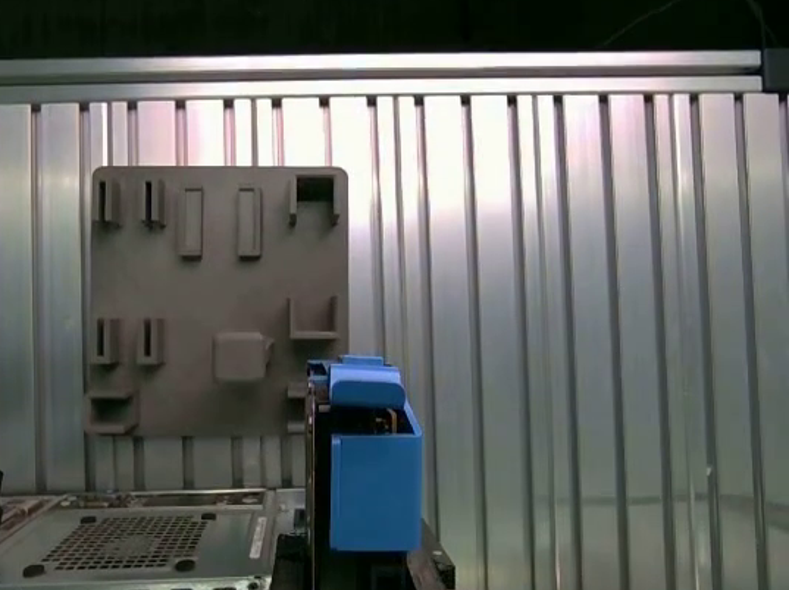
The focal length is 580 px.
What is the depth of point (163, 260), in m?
0.462
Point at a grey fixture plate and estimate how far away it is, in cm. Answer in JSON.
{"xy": [219, 281], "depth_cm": 46.3}
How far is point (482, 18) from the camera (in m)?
1.308
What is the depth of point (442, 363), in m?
0.480
